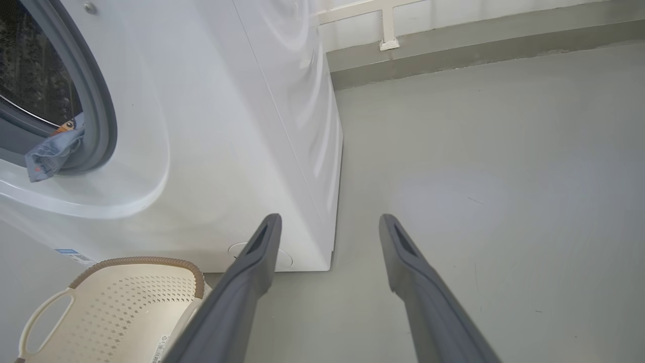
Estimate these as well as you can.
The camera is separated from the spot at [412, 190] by 0.515 meters.
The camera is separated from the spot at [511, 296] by 0.346 meters.
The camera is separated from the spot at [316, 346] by 0.371 meters.
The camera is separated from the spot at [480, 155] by 0.530 meters.
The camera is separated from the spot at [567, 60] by 0.681 meters.
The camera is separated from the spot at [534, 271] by 0.357 meters.
